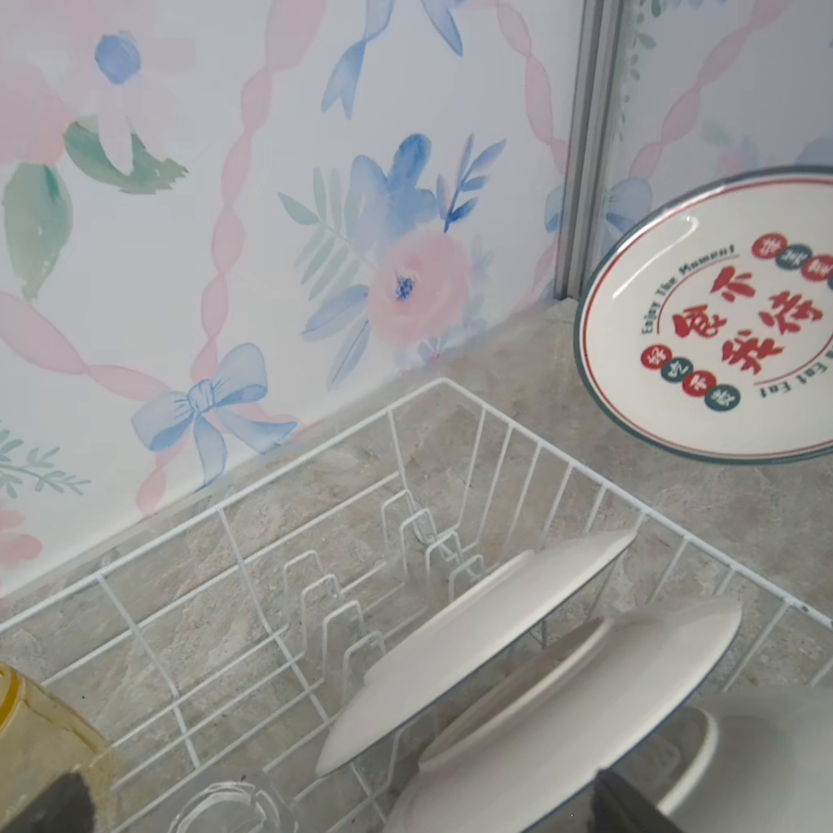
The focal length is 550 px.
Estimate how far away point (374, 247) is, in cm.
56.5
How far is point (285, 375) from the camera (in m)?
0.582
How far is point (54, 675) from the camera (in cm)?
43.4
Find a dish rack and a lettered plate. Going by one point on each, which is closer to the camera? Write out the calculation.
Dish rack: pixel (208, 648), depth ≈ 43.0 cm
Lettered plate: pixel (729, 295), depth ≈ 36.5 cm
Compare the depths: 36.5 < 43.0
Closer: lettered plate
